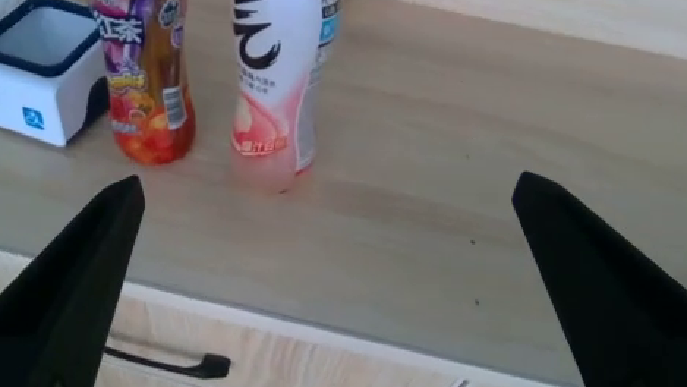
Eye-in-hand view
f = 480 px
Question: 0.2 metres: is the spot at pixel x=485, y=373 farther than that from the camera?
Answer: Yes.

Question: Does the spot at pixel x=44, y=113 fall at a range of less than 0.5 metres from the camera?
Answer: Yes.

Question: What distance separates the spot at pixel x=173, y=232 from the spot at pixel x=476, y=205? Reply in plain English.
Answer: Around 0.249 metres, point to point.

Question: Does the spot at pixel x=591, y=139 appear deeper in the image than the spot at pixel x=173, y=232?
Answer: Yes.

Question: Can you tell if the spot at pixel x=476, y=205 is closer to the camera than the spot at pixel x=324, y=30?
Answer: No.

